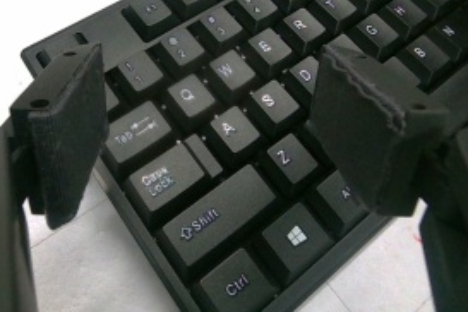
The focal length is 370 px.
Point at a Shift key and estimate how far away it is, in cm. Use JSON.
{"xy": [199, 235], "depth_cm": 11.3}
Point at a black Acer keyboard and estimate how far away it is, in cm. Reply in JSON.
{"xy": [242, 213], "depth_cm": 11.6}
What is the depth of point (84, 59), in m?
0.094
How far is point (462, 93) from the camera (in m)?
0.142
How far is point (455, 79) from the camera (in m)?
0.144
